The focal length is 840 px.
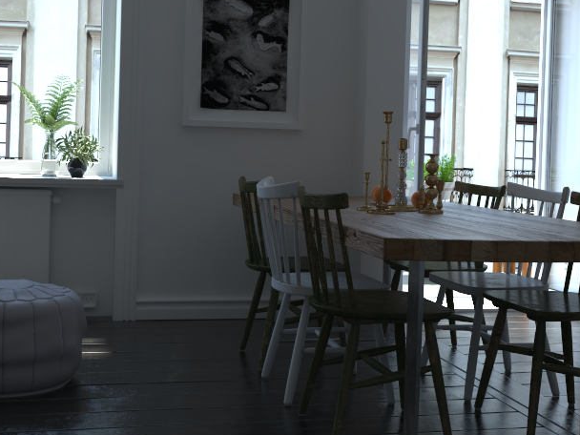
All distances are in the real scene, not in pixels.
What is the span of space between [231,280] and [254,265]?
104 centimetres

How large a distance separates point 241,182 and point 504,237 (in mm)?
1474

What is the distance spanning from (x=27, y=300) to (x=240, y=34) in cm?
211

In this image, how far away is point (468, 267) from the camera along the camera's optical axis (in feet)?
12.8

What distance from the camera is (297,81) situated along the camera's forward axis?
474 cm

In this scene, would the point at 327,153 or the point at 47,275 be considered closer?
the point at 47,275

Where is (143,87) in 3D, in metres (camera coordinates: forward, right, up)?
(4.52, -0.80, 0.71)

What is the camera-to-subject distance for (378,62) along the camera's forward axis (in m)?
4.65

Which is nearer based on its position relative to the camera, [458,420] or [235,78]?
[458,420]

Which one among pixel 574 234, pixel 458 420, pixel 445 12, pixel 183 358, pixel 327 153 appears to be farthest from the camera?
pixel 445 12

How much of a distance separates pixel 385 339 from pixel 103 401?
1.70 metres

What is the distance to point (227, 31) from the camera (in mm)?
4614

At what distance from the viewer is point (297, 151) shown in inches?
188

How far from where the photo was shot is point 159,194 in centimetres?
459

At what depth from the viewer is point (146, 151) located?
4559mm

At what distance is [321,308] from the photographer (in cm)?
281

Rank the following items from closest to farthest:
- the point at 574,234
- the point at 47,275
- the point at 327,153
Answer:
the point at 574,234, the point at 47,275, the point at 327,153

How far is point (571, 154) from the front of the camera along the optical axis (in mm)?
15794

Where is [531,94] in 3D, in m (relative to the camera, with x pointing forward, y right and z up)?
(14.50, 4.13, 2.10)

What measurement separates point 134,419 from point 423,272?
117 centimetres

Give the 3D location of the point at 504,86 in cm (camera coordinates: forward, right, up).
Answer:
(1415, 358, 220)

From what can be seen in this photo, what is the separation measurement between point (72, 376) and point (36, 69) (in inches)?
86.7

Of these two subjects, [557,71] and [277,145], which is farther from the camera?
[557,71]
